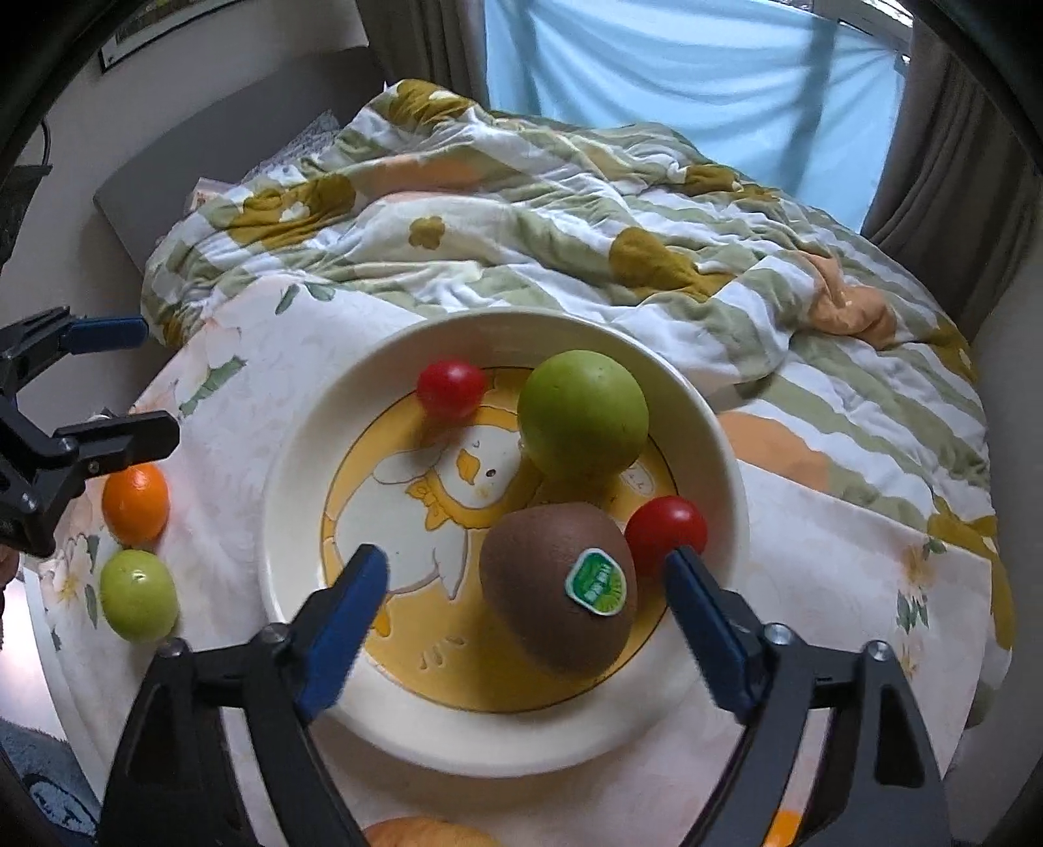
Input: After turning the picture upside down, would the small green fruit @ (581, 404) end up nearer the bottom edge than the brown kiwi @ (530, 551)?
Output: yes
Input: If the photo were rotated 90 degrees clockwise, which would be further right: the brown kiwi @ (530, 551) or the small green fruit @ (581, 404)?
Output: the small green fruit
